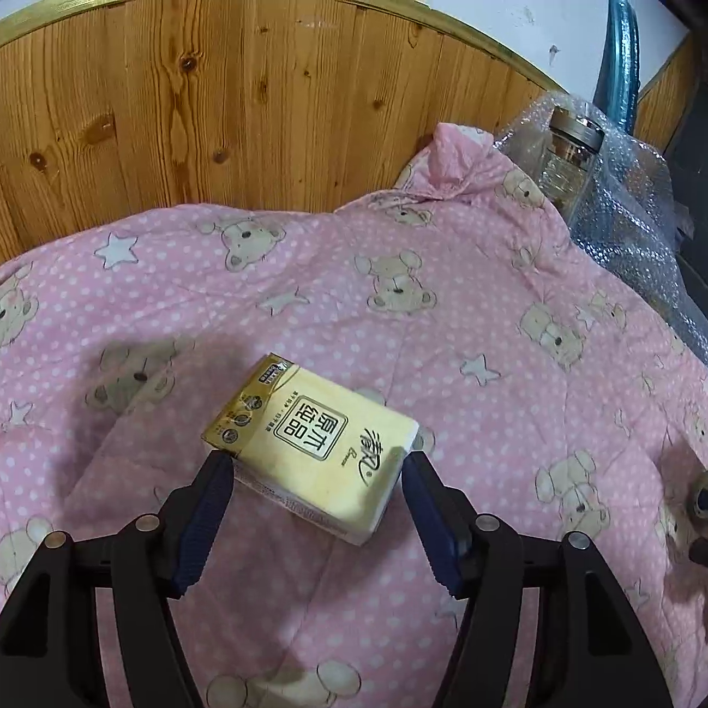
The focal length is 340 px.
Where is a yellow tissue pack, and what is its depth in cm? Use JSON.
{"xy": [315, 447], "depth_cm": 12.3}
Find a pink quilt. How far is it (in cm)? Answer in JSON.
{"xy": [51, 390], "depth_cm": 14.3}
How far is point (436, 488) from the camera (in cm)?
9.1
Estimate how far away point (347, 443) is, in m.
0.124
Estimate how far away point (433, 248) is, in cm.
25.9
